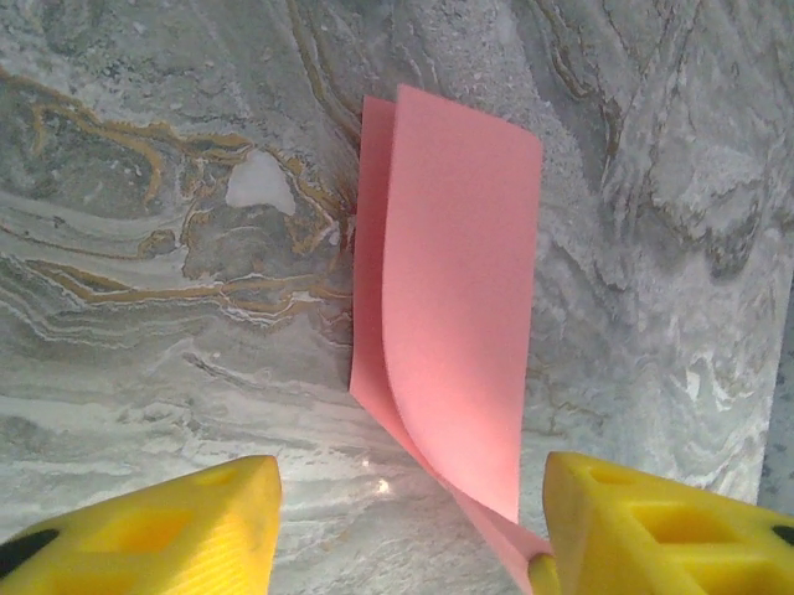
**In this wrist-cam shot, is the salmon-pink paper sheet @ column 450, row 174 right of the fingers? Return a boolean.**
True

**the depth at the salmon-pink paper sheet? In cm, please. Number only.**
18

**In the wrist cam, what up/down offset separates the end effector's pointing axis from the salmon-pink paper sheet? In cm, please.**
up 4

